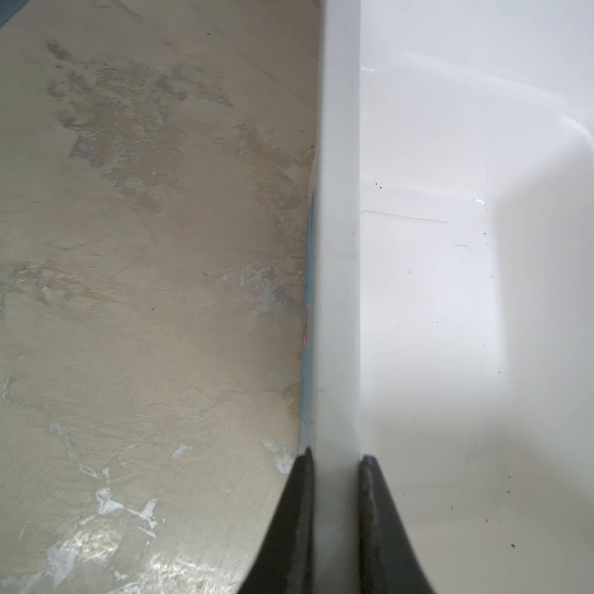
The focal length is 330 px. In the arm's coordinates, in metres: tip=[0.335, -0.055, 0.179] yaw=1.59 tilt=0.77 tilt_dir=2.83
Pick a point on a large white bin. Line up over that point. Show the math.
Large white bin: at (498, 95)
Spot straight below the gripper: (336, 479)
Offset right in the picture ≈ 0.115 m
Offset up in the picture ≈ 0.181 m
Picture right, in the arm's axes = (cos(yaw), sin(yaw)) = (cos(1.59), sin(1.59)) = (-0.019, 1.000)
Picture up, in the arm's axes = (-sin(yaw), cos(yaw)) = (-1.000, -0.019)
Move = offset right * picture right + offset up * picture up = 0.115 * (-0.019, 1.000) + 0.181 * (-1.000, -0.019) = (-0.183, 0.112) m
Target = tip + move = (0.335, -0.055) + (-0.183, 0.112) = (0.152, 0.057) m
Distance to move = sqrt((-0.183)^2 + 0.112^2) = 0.215 m
Already lined up (within 0.02 m)? 0.215 >= 0.02, so no
